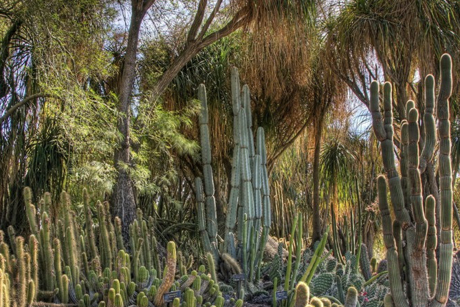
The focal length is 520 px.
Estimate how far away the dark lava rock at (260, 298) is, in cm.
528.9
